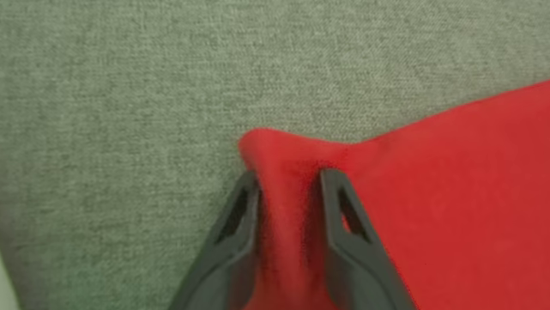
farther target (the surface at [246, 187], the surface at [509, 80]): the surface at [509, 80]
depth of the surface at [247, 53]: 10.8 cm
the surface at [304, 37] vs the surface at [89, 224] farther: the surface at [304, 37]
closer to viewer the surface at [11, 15] vs the surface at [506, 86]: the surface at [11, 15]
